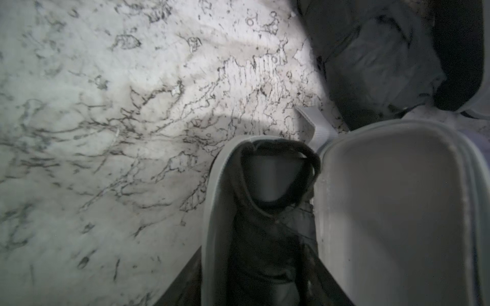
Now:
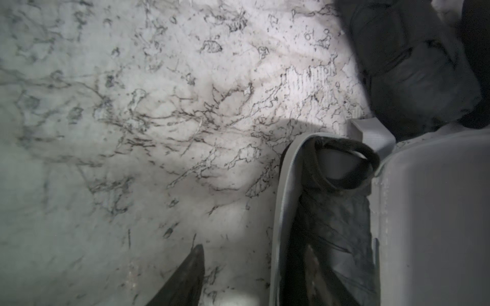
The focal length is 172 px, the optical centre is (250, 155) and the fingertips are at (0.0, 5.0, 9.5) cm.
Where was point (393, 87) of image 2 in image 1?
[344, 73]
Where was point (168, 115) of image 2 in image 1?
[74, 127]
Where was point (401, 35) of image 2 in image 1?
[347, 11]
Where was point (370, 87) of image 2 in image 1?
[325, 75]
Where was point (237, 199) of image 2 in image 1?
[169, 215]
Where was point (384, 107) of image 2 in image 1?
[339, 97]
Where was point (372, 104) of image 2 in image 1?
[331, 93]
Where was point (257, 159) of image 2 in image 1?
[192, 167]
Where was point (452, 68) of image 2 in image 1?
[406, 47]
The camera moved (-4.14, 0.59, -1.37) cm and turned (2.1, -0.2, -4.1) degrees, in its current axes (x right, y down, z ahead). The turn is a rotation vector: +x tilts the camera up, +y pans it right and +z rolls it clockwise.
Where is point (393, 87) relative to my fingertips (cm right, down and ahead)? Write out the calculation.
Same point in image 1: (344, 73)
Lens distortion: small
Without the rotation = (344, 73) rotated by (-2.1, 0.2, 4.1) degrees = (349, 87)
Parallax in x = 349 - 393 = -44 px
Pixels from centre = 349 - 250 = 99 px
Depth = (focal length * move right - pixels from centre * move ahead) / parallax = (172 * (-4.14) - 99 * (-1.37)) / (-44) = (-712.08 - (-135.63)) / (-44) = -576.45 / (-44) = 13.1 cm
Right of the camera ~ 10.9 cm
Down from the camera ~ -4.9 cm
From the fingertips = (right, down, depth) - fingertips = (10.9, -4.9, 13.1) - (0.0, 5.0, 9.5) = (10.9, -9.9, 3.6) cm
Is that point where the fingertips would close? no
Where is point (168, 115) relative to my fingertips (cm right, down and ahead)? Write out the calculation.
Same point in image 1: (74, 127)
Lens distortion: small
Without the rotation = (74, 127) rotated by (-2.1, 0.2, 4.1) degrees = (79, 121)
Parallax in x = 79 - 168 = -89 px
Pixels from centre = 79 - 250 = -171 px
Depth = (focal length * move right - pixels from centre * move ahead) / parallax = (172 * (-4.14) - (-171) * (-1.37)) / (-89) = (-712.08 - 234.27) / (-89) = -946.35 / (-89) = 10.6 cm
Right of the camera = (x - centre x) * depth / focal length = (168 - 250) * 10.6 / 172 = -5.1 cm
Down from the camera = (y - centre y) * depth / focal length = (115 - 155) * 10.6 / 172 = -2.5 cm
From the fingertips = (right, down, depth) - fingertips = (-5.1, -2.5, 10.6) - (0.0, 5.0, 9.5) = (-5.1, -7.5, 1.1) cm
Is that point where the fingertips would close? no
